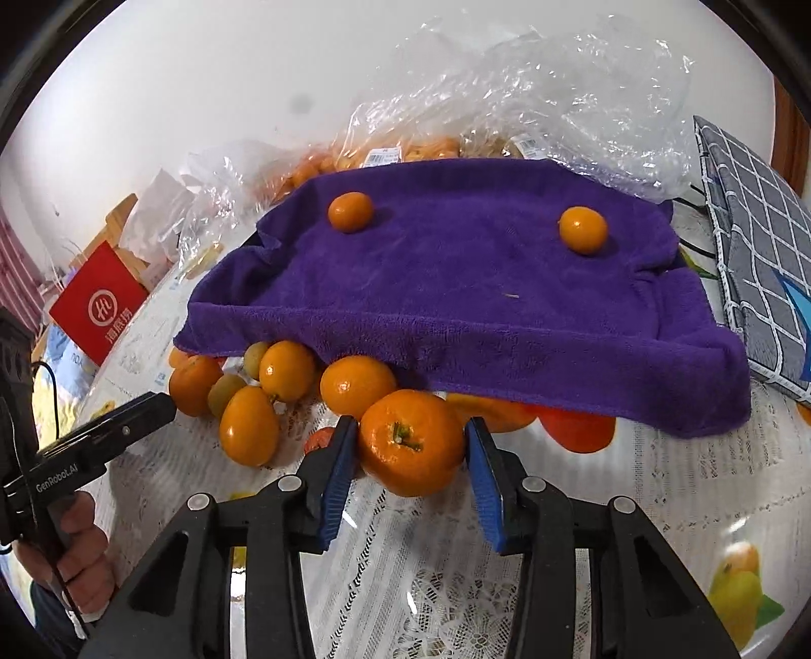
- the larger orange seen at [412, 440] distance from viewpoint (inches): 4
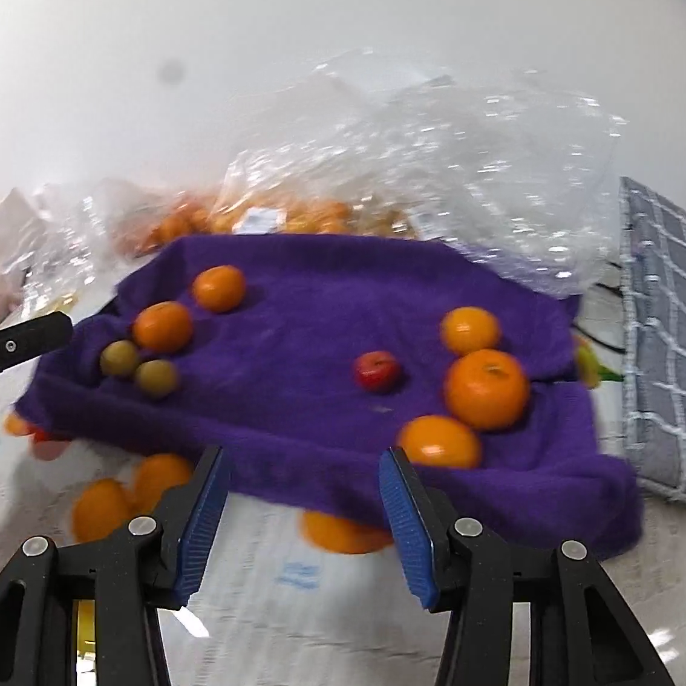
- the small red fruit seen at [378, 372] distance from viewpoint (inches): 8
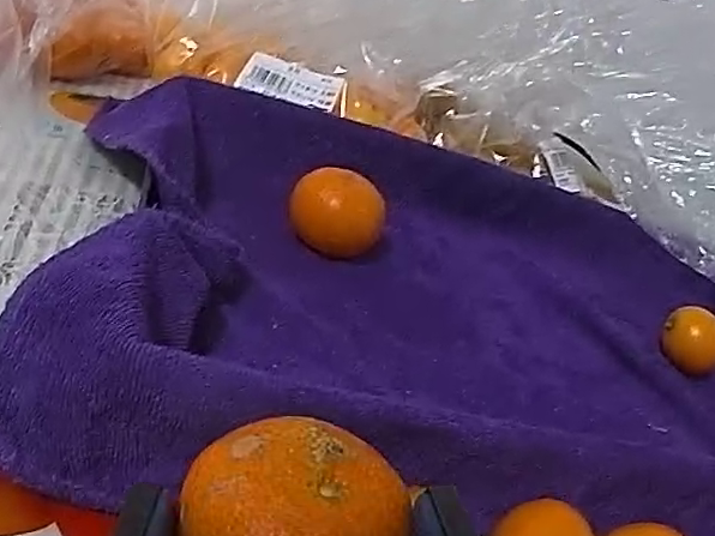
- the purple cloth seen at [487, 347] distance from viewpoint (inches): 11
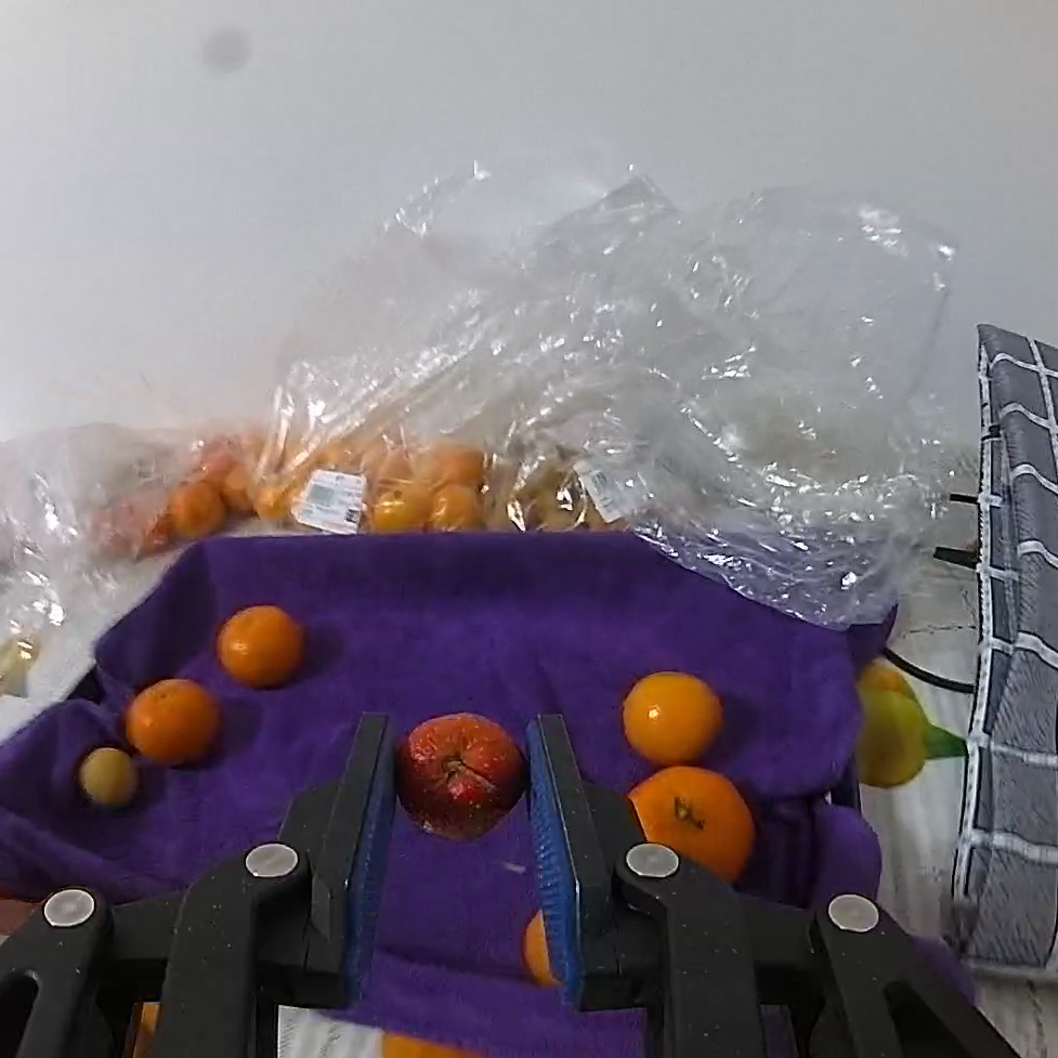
- the small red apple seen at [457, 767] distance from viewpoint (inches): 4
